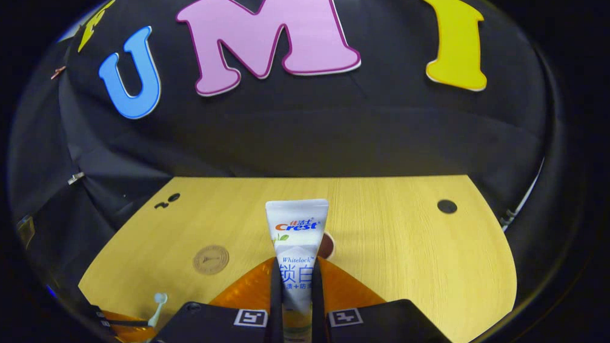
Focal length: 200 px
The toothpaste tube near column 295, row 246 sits 13 cm from the camera.
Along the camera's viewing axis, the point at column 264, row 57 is 32 cm out.
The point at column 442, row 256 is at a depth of 27 cm.
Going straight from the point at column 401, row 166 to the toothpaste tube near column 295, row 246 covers 45 cm.
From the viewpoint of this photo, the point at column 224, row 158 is 56 cm away.
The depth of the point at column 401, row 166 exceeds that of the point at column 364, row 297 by 40 cm.
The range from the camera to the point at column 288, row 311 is 10 cm.
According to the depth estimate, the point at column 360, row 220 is 41 cm from the camera.
